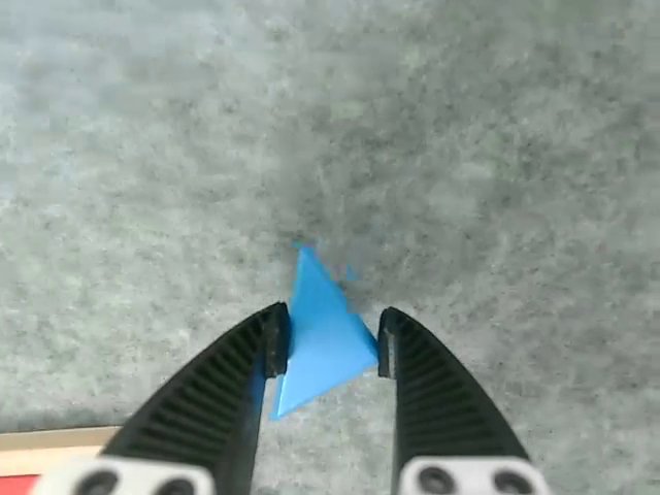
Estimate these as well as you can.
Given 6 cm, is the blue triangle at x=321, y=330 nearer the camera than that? Nope
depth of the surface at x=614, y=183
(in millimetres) 117 mm
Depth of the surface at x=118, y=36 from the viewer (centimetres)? 11.3 cm
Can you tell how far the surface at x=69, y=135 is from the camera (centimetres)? 12.2 cm
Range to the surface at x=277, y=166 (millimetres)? 121 mm
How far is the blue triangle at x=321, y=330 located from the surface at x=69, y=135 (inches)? 3.3 in
